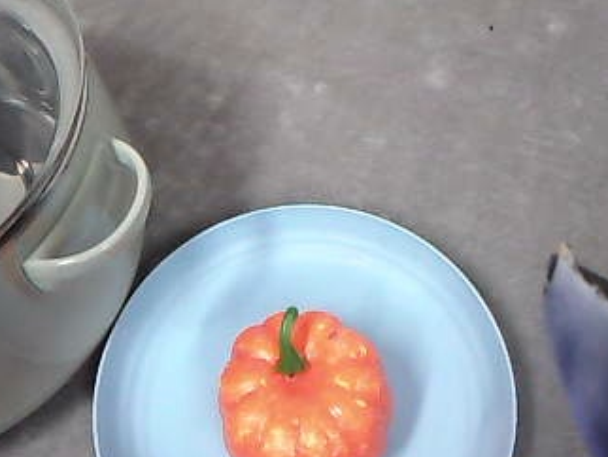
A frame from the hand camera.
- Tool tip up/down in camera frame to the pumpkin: Down.
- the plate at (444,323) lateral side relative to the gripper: Right.
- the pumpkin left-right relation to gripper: Right.
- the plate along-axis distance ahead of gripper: 24.8 centimeters.
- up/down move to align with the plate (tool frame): 18.4 centimeters down.
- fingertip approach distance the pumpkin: 18.0 centimeters.
